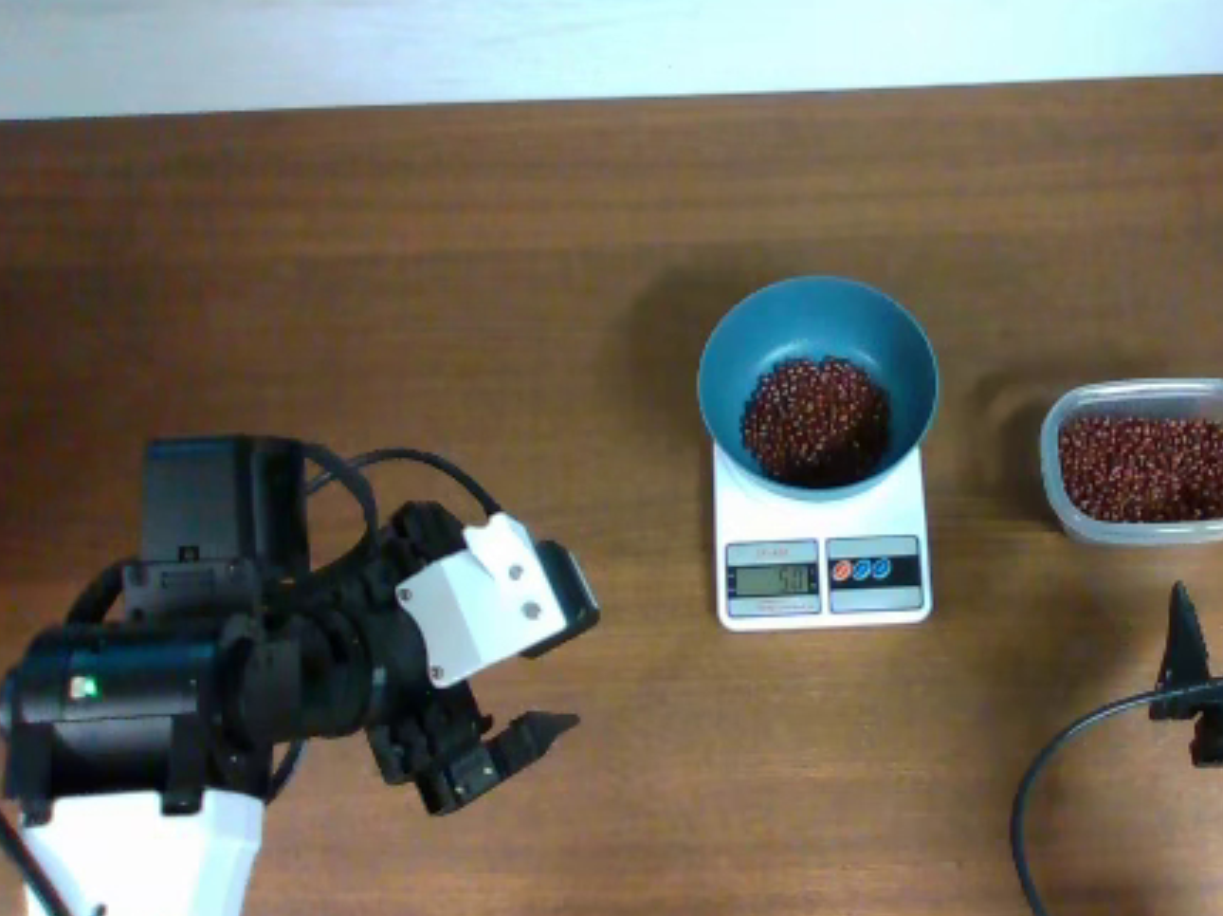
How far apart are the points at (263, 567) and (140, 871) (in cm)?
13.7
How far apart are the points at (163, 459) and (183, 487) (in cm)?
1.4
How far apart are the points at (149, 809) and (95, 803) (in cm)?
1.8
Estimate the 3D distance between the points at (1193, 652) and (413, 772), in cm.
41.6
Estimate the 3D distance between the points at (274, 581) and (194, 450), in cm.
6.5
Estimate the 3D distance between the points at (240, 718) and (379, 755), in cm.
16.8
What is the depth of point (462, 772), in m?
0.609
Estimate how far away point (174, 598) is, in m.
0.494
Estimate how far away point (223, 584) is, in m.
0.495
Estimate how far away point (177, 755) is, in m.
0.426
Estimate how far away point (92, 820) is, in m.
0.421
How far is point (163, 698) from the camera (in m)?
0.433
